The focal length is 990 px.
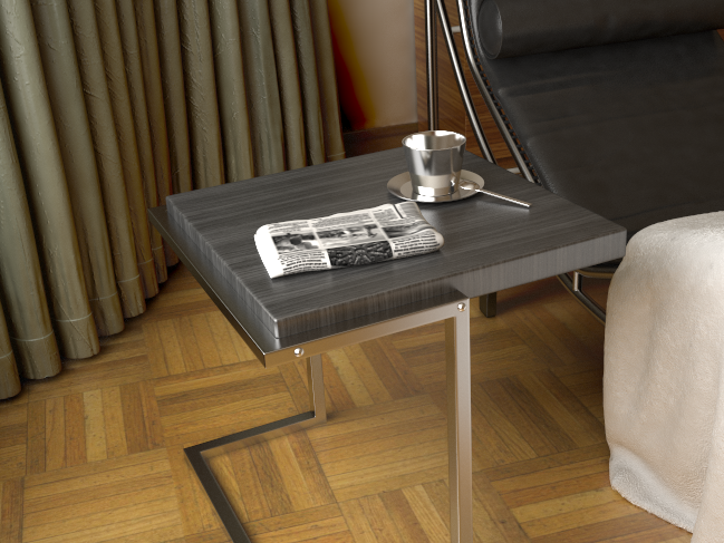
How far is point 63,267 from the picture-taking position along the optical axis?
2.03 metres

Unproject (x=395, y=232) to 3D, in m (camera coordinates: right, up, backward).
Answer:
(0.04, 0.05, -1.34)

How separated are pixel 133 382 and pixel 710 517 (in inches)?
45.8

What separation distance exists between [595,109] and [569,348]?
0.50 metres

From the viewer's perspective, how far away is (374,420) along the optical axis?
1.89m

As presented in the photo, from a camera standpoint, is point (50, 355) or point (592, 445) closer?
point (592, 445)

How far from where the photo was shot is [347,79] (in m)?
3.19

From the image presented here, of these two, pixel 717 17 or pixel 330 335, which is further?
pixel 717 17

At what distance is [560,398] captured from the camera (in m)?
1.93

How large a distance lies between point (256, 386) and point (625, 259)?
0.80 m

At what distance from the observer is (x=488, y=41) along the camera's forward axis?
2033 mm

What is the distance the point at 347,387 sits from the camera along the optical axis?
201cm

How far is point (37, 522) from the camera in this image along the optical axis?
1.66 metres

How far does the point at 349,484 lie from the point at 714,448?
61 cm

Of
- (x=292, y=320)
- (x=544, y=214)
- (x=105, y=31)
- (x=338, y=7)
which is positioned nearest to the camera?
(x=292, y=320)

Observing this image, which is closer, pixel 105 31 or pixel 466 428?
pixel 466 428

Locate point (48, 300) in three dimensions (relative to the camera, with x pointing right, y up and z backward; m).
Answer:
(-0.67, -0.06, -2.08)

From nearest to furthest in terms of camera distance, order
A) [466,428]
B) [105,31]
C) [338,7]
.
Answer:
[466,428] < [105,31] < [338,7]

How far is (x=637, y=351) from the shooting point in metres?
1.61

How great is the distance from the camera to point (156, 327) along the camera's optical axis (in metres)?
2.28

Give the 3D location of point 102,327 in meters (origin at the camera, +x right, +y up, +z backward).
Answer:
(-0.59, -0.13, -2.20)

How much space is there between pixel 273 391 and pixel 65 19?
2.83 ft

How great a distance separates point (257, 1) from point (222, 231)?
1319 millimetres
